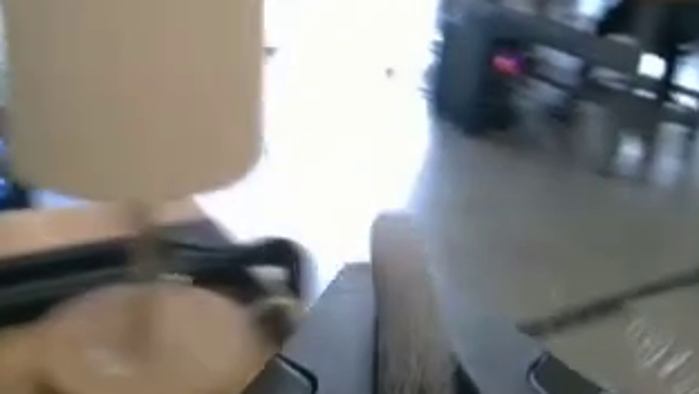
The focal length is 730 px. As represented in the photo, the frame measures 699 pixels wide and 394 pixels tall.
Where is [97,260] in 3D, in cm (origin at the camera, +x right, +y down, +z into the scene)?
(-20.9, 5.3, 59.8)

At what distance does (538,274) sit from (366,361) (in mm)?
2402

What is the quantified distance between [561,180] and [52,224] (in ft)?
8.878

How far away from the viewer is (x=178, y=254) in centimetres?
61.4

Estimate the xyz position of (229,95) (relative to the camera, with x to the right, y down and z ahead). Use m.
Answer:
(-0.063, -0.053, 0.377)

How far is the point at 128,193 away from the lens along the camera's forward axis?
0.367 m

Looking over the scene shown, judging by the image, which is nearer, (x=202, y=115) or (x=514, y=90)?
(x=202, y=115)

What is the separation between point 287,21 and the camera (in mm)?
4872

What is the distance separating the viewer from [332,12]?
491.4 centimetres

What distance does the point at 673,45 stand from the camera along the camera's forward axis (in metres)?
3.214

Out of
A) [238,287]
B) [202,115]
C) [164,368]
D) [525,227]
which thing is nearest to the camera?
[202,115]

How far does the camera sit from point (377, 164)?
10.055 feet

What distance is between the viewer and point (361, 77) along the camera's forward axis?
13.676 feet

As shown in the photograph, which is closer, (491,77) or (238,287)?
(238,287)

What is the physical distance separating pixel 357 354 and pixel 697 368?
2195mm

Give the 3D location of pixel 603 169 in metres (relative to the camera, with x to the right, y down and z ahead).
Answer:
(1.132, -0.127, 3.267)

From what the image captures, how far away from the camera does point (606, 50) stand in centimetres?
317.0

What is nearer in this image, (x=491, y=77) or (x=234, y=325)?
(x=234, y=325)

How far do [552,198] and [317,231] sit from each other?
39.66 inches

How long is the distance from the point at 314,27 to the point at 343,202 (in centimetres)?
240.3

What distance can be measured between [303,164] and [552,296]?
1.181 metres

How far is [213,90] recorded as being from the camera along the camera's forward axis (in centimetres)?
37.0

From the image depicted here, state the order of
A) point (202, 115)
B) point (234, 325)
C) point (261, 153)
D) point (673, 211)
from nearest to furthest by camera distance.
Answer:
1. point (202, 115)
2. point (261, 153)
3. point (234, 325)
4. point (673, 211)
